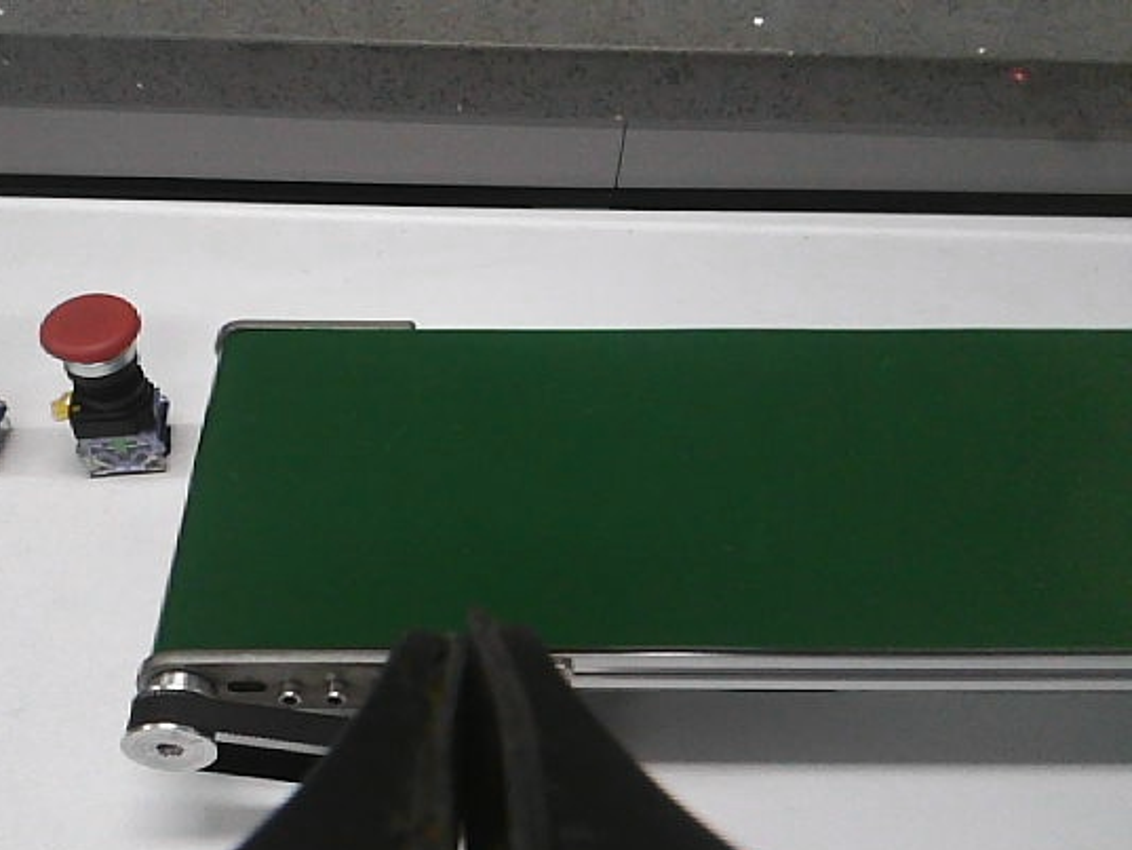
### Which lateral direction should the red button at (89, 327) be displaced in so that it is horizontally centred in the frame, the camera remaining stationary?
right

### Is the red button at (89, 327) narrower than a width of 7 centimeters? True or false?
True.

